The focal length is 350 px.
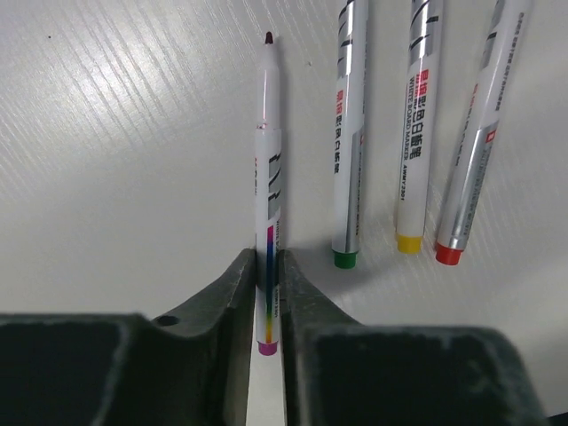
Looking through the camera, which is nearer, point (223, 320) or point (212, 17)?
point (223, 320)

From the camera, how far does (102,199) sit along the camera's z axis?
14.7 centimetres

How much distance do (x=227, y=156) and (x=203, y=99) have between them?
0.076 ft

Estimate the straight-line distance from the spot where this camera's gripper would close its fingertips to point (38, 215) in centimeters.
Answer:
11.1

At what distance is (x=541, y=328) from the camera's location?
0.151 metres

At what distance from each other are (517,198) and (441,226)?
31mm

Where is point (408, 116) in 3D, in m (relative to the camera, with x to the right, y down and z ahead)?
(0.045, -0.035, 0.124)

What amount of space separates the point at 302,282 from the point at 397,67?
8.3 cm

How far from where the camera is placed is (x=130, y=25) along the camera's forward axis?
0.414ft

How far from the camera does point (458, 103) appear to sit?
0.126 metres

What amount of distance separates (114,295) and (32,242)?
0.144 feet

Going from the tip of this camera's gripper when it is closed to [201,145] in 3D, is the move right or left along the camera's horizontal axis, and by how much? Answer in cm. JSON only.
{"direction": "left", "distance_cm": 3.4}

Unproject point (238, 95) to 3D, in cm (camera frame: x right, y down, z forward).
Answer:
(-1.7, -4.5, 13.1)

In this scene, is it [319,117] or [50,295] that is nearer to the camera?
[319,117]

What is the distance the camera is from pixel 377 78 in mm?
125

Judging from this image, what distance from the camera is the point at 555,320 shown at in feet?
0.489

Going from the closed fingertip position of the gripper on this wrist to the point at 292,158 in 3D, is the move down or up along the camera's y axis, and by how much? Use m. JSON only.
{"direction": "up", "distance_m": 0.041}

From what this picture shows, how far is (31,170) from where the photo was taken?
14.6 centimetres

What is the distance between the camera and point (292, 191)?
14.0 centimetres

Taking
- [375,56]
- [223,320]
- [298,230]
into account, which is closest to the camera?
[223,320]

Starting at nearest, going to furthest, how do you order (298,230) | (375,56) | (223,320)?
(223,320)
(375,56)
(298,230)

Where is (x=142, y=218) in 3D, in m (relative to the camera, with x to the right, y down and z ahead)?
(-0.060, 0.001, 0.149)

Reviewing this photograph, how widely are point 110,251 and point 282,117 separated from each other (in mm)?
96

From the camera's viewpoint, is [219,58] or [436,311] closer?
[219,58]

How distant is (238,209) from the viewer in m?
0.144

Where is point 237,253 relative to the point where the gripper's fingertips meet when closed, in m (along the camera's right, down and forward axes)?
(-0.021, -0.002, 0.001)

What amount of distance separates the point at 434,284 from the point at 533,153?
0.063m
